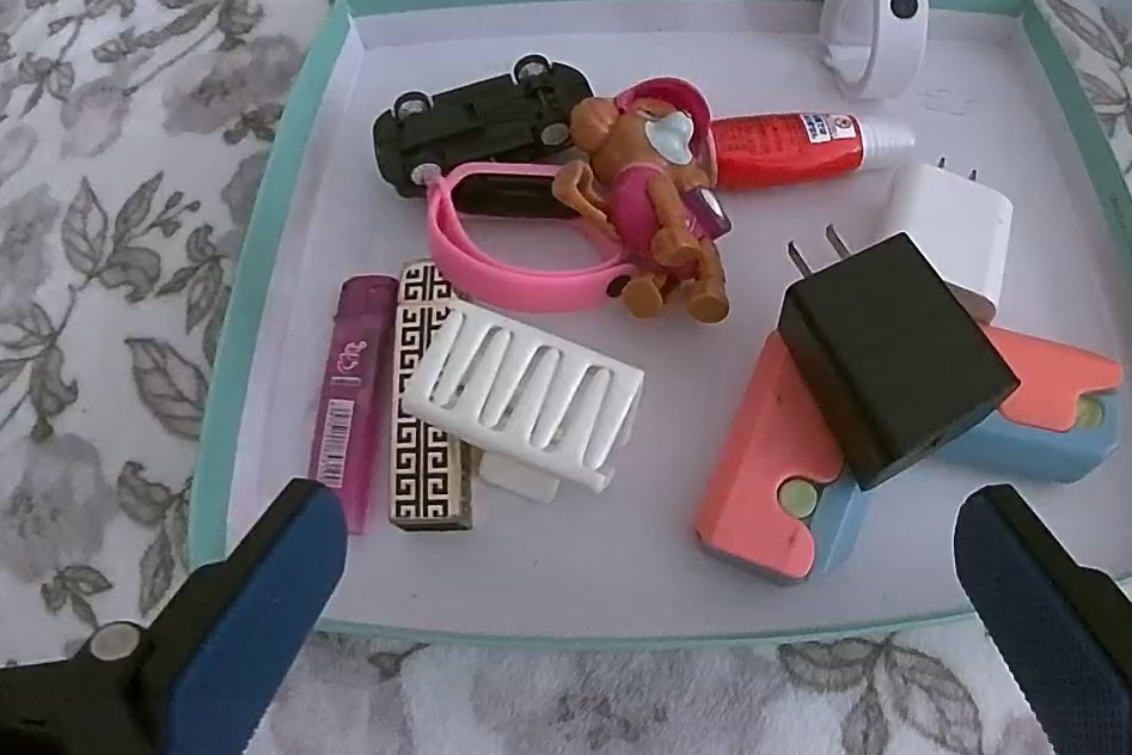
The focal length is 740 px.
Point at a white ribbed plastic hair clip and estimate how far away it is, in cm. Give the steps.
Location: (548, 407)
Edges: (418, 367), (615, 445)
Apparent size = sqrt((615 - 418)^2 + (445 - 367)^2) = 212 px
Actual size ≈ 4.8 cm
Distance = focal length * actual size / apparent size = 740 * 4.8 / 212 = 16.8 cm
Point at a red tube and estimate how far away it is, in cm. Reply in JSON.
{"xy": [766, 147], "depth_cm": 23.0}
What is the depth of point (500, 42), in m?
0.285
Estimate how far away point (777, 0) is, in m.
0.275
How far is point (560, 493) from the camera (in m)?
0.196
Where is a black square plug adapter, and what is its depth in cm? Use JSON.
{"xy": [900, 369], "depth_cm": 16.1}
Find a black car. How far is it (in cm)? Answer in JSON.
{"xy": [514, 115], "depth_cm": 23.4}
